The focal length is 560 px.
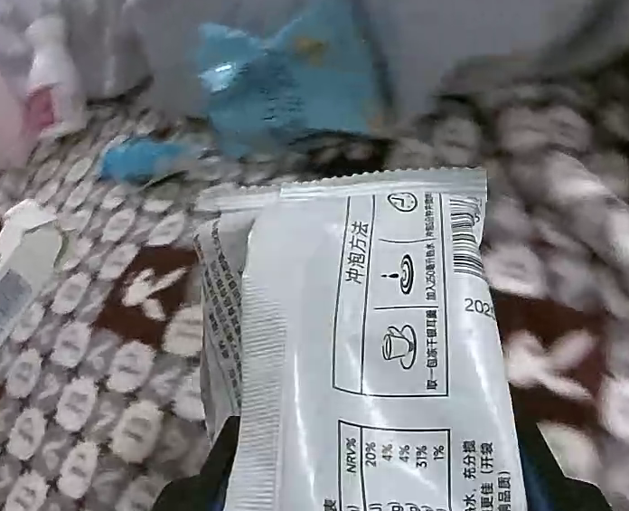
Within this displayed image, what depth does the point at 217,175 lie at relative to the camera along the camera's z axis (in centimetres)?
34.2

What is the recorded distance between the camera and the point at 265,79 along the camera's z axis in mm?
278

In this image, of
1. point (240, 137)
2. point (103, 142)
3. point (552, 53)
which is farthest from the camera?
point (103, 142)

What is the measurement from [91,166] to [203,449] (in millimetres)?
299

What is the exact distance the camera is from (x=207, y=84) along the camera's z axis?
29.8cm

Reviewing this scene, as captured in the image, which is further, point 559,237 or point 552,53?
point 552,53

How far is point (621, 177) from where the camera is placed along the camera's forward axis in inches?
8.58

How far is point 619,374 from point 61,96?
467mm

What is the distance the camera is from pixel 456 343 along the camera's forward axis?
4.25 inches

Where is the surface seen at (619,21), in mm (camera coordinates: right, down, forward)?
(131, -106, 204)

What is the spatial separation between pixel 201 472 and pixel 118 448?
0.15 m

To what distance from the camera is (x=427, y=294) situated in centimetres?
11.6

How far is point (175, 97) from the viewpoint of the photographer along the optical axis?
14.58 inches

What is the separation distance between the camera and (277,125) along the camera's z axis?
293 mm

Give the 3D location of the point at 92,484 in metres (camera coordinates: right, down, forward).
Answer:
(-0.098, 0.096, 0.214)

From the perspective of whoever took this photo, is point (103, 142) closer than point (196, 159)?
No

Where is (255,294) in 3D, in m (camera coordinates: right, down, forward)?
(-0.013, 0.008, 0.121)

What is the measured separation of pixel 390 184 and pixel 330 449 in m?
0.07

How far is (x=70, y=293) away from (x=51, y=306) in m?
0.02

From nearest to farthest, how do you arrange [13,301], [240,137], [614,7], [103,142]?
[13,301] → [614,7] → [240,137] → [103,142]

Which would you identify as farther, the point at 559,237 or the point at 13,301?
the point at 559,237

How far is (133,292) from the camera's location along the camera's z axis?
0.29 metres
